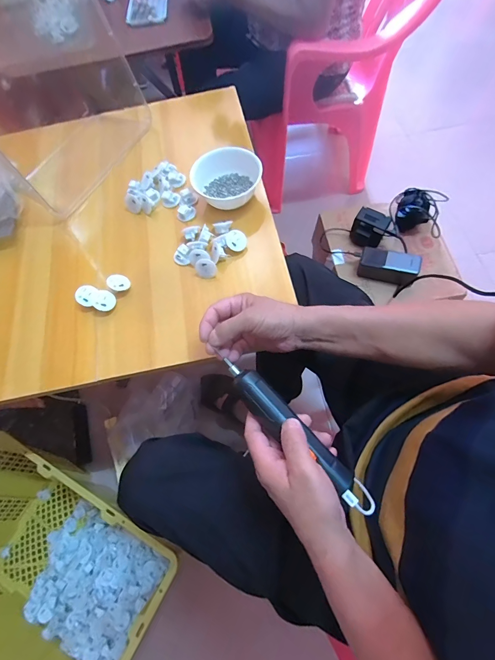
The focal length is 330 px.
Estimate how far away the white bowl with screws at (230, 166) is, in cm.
55.0
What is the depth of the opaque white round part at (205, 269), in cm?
50.8
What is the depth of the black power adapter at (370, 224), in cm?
80.8
